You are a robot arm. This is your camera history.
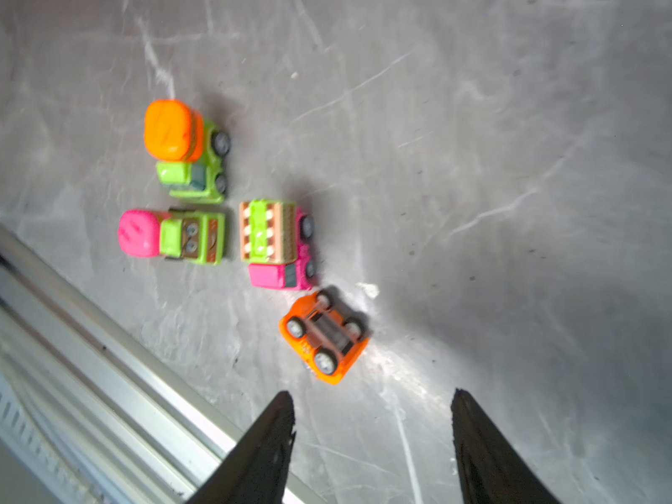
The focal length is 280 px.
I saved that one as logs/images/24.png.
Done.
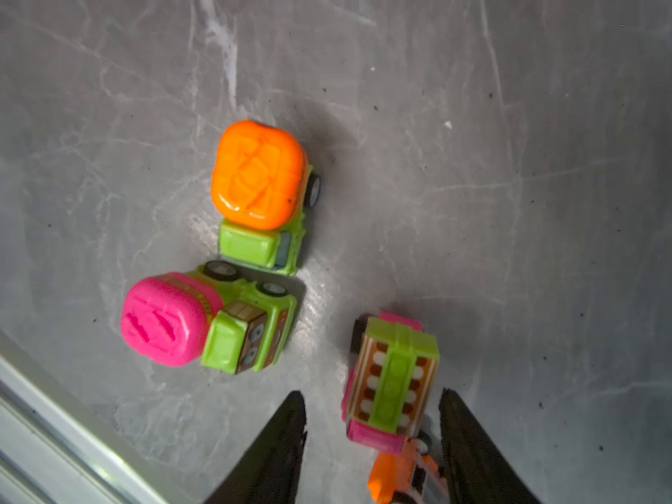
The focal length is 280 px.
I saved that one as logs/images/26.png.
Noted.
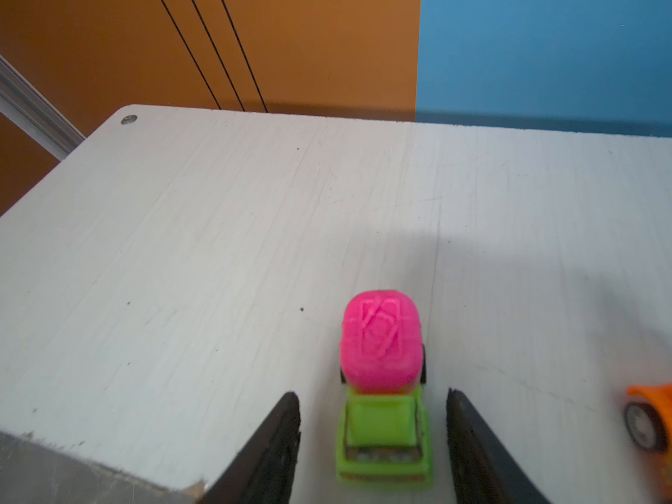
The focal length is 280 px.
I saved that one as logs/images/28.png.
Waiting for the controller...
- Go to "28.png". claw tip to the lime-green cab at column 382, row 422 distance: 0.020 meters
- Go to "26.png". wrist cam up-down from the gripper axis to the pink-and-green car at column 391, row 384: 0.009 meters up
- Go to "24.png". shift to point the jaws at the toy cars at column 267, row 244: 0.050 meters left, 0.024 meters up
